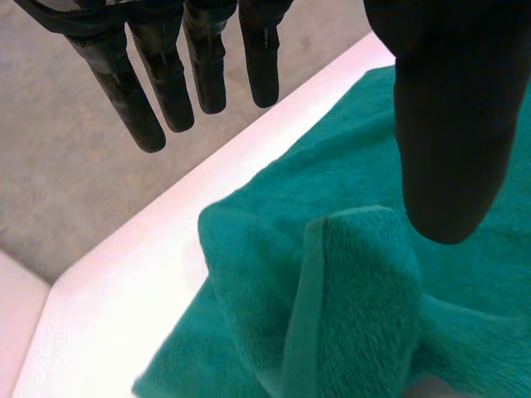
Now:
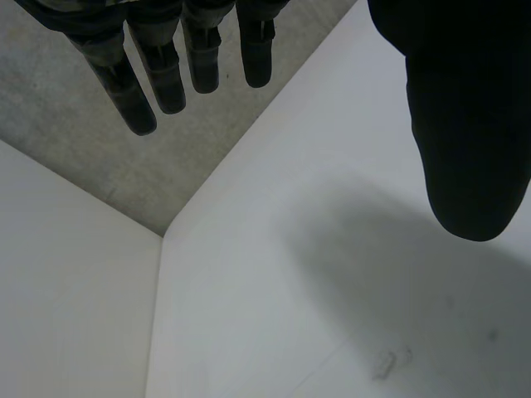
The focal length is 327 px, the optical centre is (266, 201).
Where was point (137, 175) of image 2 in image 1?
[36, 219]
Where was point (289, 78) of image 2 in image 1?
[209, 154]
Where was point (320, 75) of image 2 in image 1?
[233, 163]
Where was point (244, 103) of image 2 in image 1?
[163, 168]
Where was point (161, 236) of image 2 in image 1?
[50, 285]
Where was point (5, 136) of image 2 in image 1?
out of view
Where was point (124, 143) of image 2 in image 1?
[29, 185]
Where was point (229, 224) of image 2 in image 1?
[122, 289]
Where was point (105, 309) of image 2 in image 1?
out of view
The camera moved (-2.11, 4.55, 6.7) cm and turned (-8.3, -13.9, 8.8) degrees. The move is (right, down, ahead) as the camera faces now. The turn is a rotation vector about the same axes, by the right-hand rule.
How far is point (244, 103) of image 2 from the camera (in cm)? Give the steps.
In image 1: (163, 168)
Lens distortion: small
Without the rotation = (163, 168) rotated by (8.3, 13.9, -8.8) degrees = (237, 132)
Disparity in y = 132 - 103 = 29 px
Pixels from centre = 132 - 201 = -69 px
Depth = (focal length * move down - pixels from centre * move ahead) / disparity = (327 * 4.55 - (-69) * 6.7) / 29 = (1487.85 - (-462.3)) / 29 = 1950.15 / 29 = 67.2 cm
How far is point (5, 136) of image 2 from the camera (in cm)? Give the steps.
In image 1: out of view, so can't triangulate
Depth ≈ 59.1 cm
